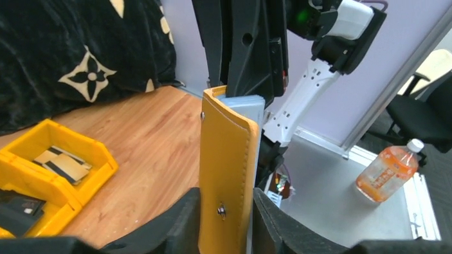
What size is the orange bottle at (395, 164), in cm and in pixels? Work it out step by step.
Physical size ≈ 20.0 cm
Edge pixels: (365, 195), (420, 140)
Apparent size = √((420 − 365)² + (195 − 140)²) = 78 px
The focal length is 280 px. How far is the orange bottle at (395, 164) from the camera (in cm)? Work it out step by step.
Depth = focal length × physical size ÷ apparent size = 280 × 20.0 ÷ 78 = 71.8 cm
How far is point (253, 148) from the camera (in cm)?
11.4
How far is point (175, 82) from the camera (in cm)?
94.8
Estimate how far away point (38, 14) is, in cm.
57.9
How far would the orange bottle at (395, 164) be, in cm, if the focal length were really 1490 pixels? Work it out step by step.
Depth = focal length × physical size ÷ apparent size = 1490 × 20.0 ÷ 78 = 382.1 cm
